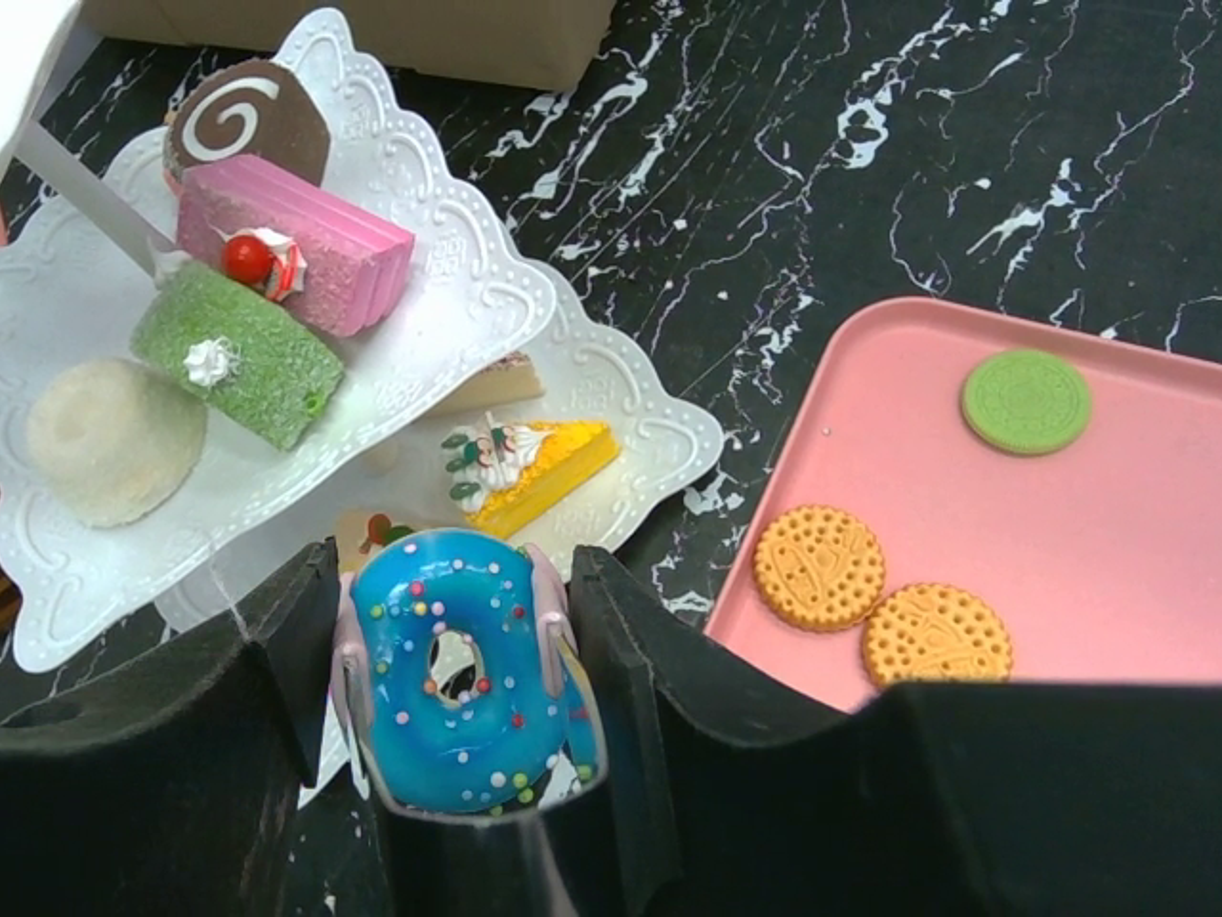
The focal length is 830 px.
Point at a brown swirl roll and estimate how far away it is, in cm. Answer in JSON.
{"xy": [247, 117], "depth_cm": 28.3}
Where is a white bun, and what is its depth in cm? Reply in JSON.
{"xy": [115, 446], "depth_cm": 25.5}
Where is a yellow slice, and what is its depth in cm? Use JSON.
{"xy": [539, 470], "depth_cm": 34.4}
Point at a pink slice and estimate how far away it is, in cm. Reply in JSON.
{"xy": [298, 222], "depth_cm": 24.3}
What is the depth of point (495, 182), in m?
0.46
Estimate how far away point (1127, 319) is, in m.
0.33
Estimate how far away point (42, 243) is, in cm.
32.8
